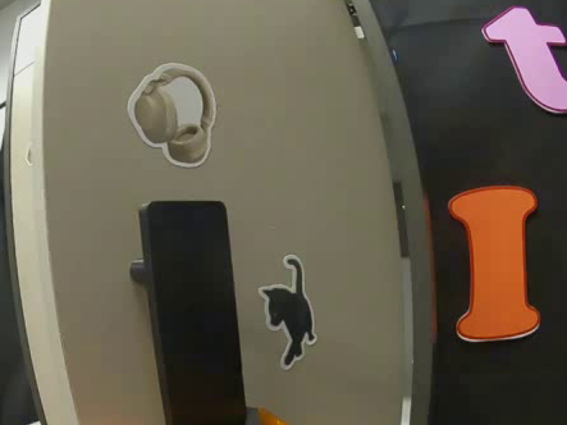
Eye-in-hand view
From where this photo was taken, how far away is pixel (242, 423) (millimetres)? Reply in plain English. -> Somewhere near 122 millimeters.
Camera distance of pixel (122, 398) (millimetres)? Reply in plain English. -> About 108 millimeters from the camera.
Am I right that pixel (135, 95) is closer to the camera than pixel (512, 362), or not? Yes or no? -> Yes
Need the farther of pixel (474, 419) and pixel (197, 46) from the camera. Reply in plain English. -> It would be pixel (474, 419).
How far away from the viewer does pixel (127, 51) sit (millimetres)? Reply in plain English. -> Maybe 141 millimeters.
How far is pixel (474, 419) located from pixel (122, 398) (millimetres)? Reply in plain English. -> Looks like 557 millimeters.
